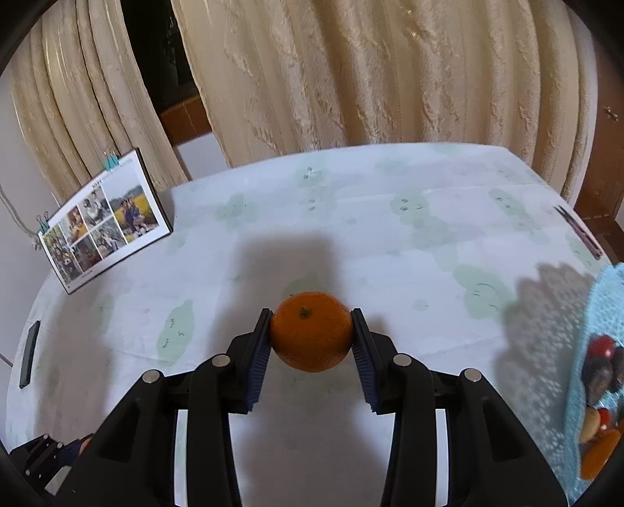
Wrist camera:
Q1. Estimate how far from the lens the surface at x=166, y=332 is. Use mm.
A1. 192 millimeters

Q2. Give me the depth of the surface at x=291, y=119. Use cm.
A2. 44.7 centimeters

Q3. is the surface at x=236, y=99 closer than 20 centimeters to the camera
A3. no

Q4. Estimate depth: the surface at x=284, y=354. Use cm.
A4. 10.2 centimeters

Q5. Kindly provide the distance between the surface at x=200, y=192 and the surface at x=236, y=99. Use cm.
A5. 28.4 centimeters

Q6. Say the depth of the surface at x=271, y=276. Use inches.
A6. 8.4 inches

